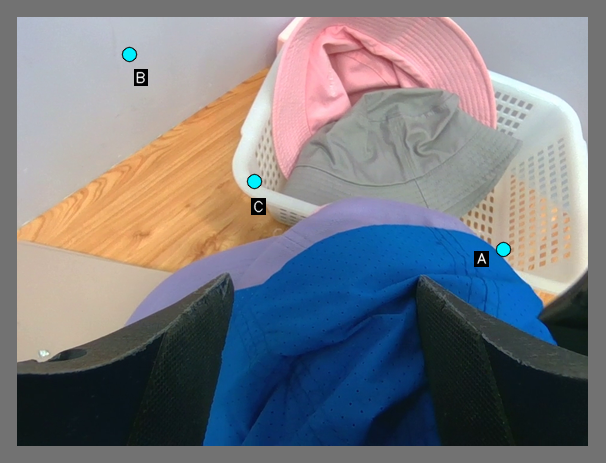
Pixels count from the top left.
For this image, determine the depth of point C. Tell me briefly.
Point C is at a depth of 13.4 inches.
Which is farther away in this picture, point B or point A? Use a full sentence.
Between point B and point A, the one lying at greater depth is point A.
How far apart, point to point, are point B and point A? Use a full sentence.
Between point B and point A, the distance is 17.8 inches.
